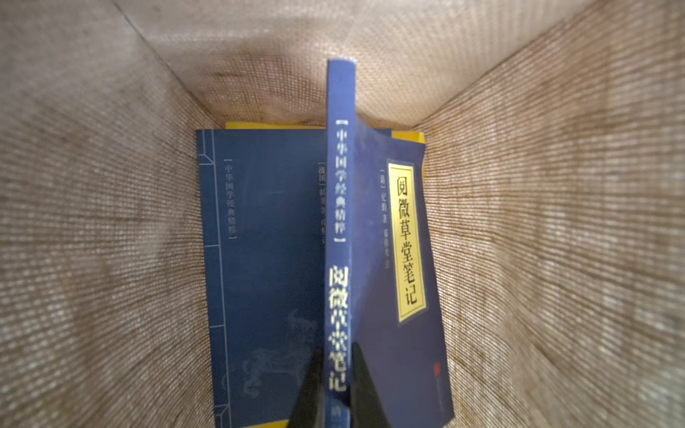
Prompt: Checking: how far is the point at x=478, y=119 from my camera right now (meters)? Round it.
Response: Approximately 0.12 m.

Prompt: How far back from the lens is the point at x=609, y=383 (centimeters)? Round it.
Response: Approximately 8 cm.

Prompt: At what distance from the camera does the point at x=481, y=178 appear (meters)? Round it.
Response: Approximately 0.12 m.

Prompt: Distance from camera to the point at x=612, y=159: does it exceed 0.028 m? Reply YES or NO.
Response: YES.

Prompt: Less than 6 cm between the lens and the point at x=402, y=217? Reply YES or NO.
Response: NO.

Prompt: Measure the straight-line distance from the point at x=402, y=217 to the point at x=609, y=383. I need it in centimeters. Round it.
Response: Approximately 9 cm.

